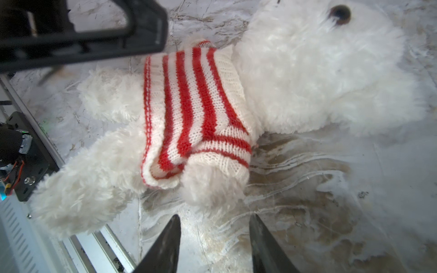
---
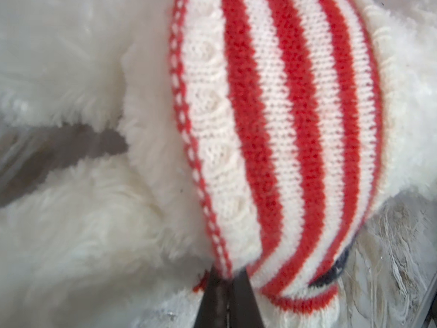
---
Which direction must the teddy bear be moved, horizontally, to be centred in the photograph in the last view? left
